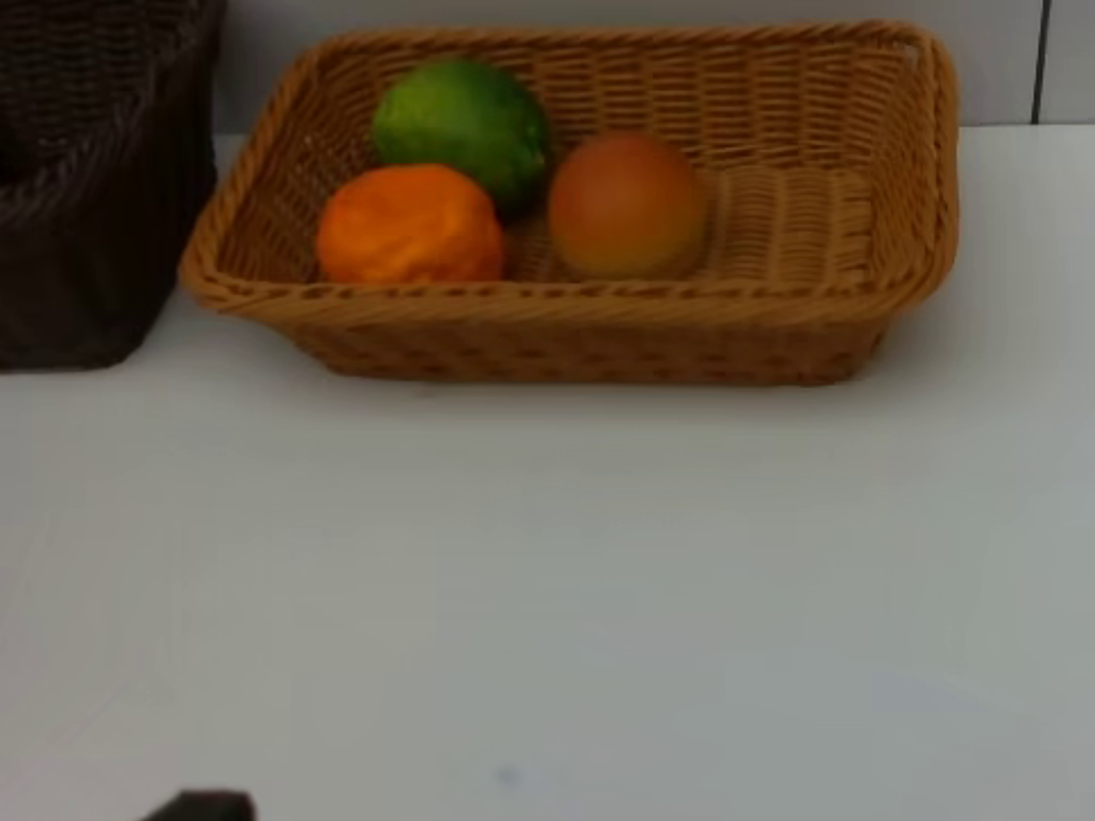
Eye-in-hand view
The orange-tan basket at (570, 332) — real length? 29.3 cm
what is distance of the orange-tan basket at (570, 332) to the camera 51.8 cm
